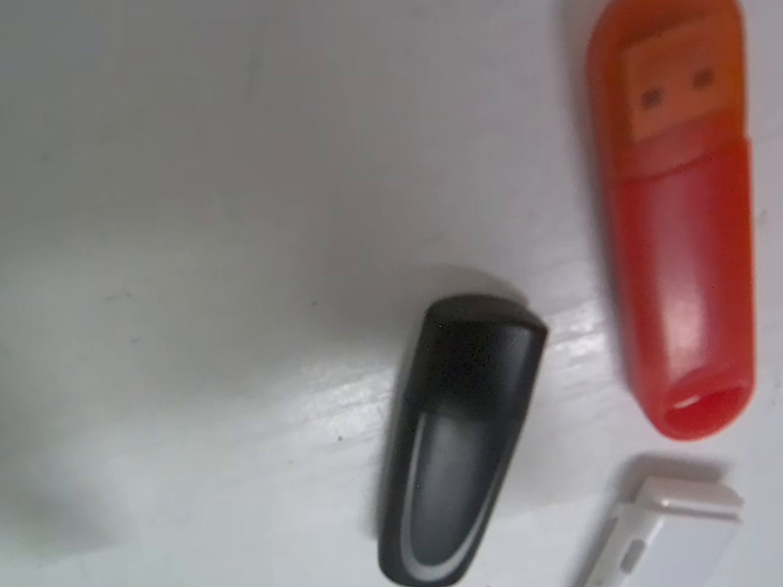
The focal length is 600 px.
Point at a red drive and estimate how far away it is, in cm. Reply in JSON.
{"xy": [663, 73], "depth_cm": 6.9}
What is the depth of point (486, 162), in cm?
8.0
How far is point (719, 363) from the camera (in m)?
0.089
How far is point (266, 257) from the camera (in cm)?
8.4
